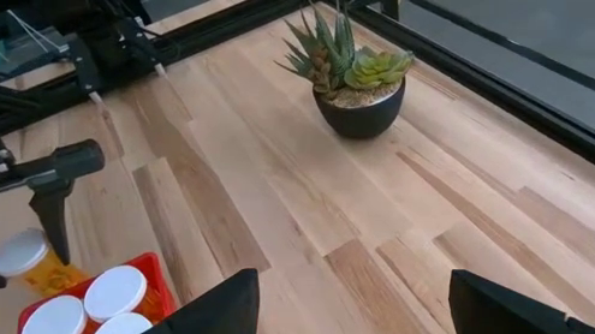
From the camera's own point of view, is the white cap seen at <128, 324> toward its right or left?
Left

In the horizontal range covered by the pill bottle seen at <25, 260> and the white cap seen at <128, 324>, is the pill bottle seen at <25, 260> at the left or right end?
Left

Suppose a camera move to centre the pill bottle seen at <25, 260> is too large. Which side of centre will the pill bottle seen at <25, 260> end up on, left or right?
Right

